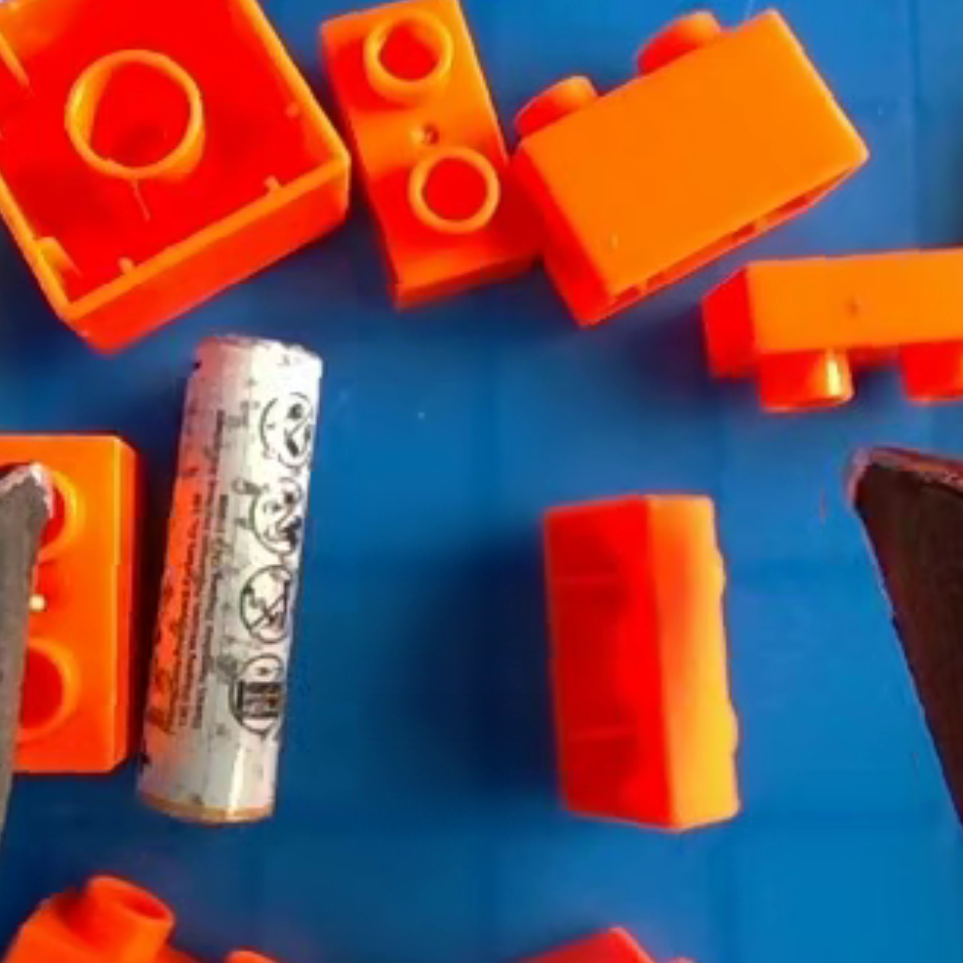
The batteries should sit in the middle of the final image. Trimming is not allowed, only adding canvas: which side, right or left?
Left.

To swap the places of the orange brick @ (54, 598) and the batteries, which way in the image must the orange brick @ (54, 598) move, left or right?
Right.

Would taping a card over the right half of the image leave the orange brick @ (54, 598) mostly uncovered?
Yes.

